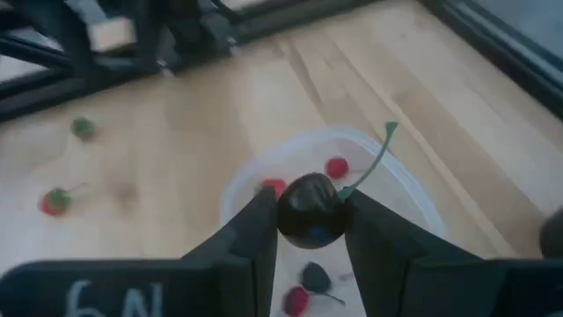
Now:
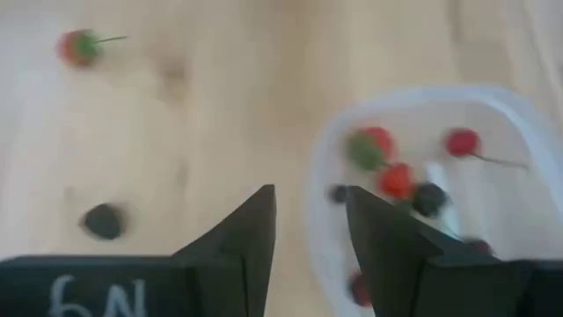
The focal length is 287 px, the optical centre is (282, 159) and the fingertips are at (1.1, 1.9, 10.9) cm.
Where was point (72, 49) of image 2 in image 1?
[51, 203]
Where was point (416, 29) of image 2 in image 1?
[288, 105]
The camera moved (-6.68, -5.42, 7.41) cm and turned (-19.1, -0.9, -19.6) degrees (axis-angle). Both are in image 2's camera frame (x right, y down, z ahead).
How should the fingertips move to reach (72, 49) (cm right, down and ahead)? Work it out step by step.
In image 1: (51, 203)
Lens distortion: small
Corrected for the turn = (51, 203) rotated by (19.1, 0.9, 19.6) degrees = (62, 25)
Parallax in y = 25 - 49 = -24 px
Pixels from centre = 25 - 159 = -134 px
Depth = (focal length * move down - pixels from centre * move ahead) / parallax = (287 * (-5.42) - (-134) * 7.41) / (-24) = (-1555.54 - (-992.94)) / (-24) = -562.6 / (-24) = 23.4 cm
Right of the camera: about -17.4 cm
Down from the camera: about -9.0 cm
Offset = (right, down, depth) - fingertips = (-17.4, -9.0, 23.4) - (1.1, 1.9, 10.9) = (-18.5, -10.9, 12.5) cm
Would closing now pinch that exact spot? no
